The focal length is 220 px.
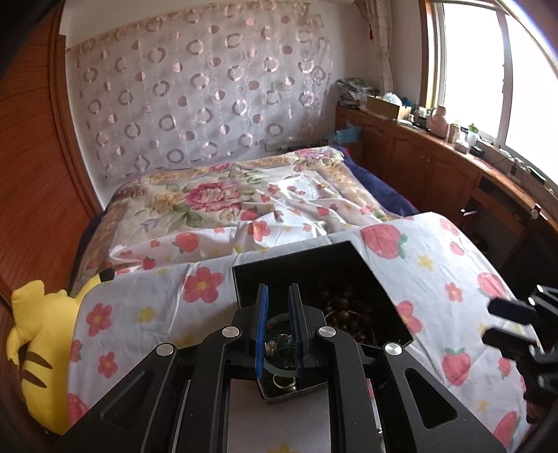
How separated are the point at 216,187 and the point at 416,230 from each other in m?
0.897

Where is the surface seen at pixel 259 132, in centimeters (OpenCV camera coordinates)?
(-17.7, -95.7, 179.5)

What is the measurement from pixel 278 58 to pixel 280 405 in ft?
6.797

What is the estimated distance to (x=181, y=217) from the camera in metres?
0.812

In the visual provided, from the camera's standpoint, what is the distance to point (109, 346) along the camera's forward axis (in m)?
0.177

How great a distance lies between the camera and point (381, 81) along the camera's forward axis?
1.433 metres

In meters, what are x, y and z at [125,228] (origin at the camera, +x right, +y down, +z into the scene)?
(-0.631, -0.037, 0.719)

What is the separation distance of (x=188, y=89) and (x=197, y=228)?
1.380m

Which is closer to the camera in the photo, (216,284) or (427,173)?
(216,284)

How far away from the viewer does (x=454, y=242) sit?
292mm

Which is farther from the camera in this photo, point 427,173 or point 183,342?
point 427,173

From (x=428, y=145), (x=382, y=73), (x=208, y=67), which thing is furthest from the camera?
(x=382, y=73)

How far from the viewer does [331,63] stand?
148.9 centimetres

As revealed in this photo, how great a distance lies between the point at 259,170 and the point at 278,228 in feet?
2.043

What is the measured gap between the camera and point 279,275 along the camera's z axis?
0.702 ft

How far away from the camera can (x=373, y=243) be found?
302 mm

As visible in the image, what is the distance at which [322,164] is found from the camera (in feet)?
3.690

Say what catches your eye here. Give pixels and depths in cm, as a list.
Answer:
- black box (303, 265): 21.8 cm
- strawberry-print sheet (436, 272): 25.0 cm
